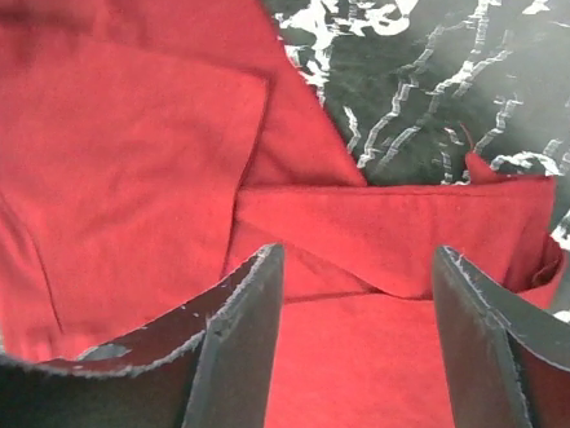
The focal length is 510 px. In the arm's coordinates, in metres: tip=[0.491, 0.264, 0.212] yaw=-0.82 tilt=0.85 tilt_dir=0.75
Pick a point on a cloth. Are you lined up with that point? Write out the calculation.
Cloth: at (140, 139)
Where the gripper would land if it went straight down: (361, 214)
Offset right in the image ≈ -0.150 m
Offset up in the image ≈ 0.051 m
Image right, in the arm's axes = (cos(yaw), sin(yaw)) = (cos(-0.82), sin(-0.82)) = (0.682, -0.731)
Image up, in the arm's axes = (-sin(yaw), cos(yaw)) = (0.731, 0.682)
Move = offset right × image right + offset up × image up = -0.150 × (0.682, -0.731) + 0.051 × (0.731, 0.682) = (-0.065, 0.144) m
New position = tip + move = (0.491, 0.264) + (-0.065, 0.144) = (0.426, 0.408) m
Length of the move = √((-0.065)² + 0.144²) = 0.158 m
Lined up (within 0.02 m)? 0.158 ≥ 0.02, so no
